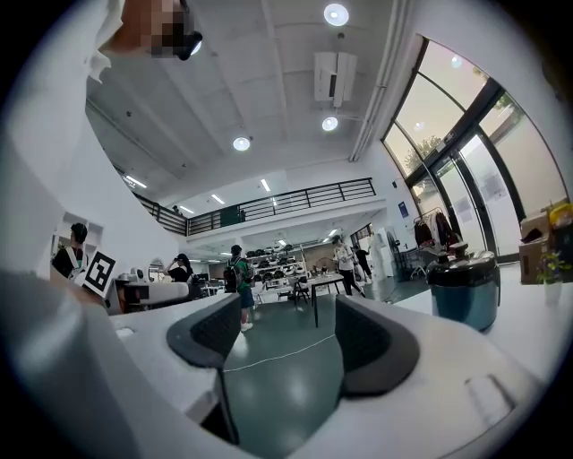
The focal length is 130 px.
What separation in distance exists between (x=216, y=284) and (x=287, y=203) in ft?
19.183

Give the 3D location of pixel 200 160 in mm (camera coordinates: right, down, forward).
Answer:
(-3736, -3076, 5037)

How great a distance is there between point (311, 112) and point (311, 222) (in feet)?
12.613

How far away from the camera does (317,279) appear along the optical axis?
2.419 meters

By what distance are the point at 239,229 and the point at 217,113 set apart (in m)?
4.065

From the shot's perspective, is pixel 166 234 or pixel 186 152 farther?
pixel 186 152

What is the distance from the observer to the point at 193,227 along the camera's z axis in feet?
15.848

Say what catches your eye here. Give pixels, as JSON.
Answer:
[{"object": "cooker", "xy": [462, 290]}]

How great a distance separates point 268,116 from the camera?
3.903 metres

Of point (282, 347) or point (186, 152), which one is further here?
point (186, 152)

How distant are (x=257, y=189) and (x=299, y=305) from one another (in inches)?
207.95

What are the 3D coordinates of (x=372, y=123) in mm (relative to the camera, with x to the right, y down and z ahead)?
(2756, -3362, 3186)

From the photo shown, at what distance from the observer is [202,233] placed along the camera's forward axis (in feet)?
14.639

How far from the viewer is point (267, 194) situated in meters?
6.791

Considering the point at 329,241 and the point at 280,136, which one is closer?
the point at 280,136

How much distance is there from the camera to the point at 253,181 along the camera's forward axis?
18.851 feet

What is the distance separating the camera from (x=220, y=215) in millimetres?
4857

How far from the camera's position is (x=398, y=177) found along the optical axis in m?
3.191
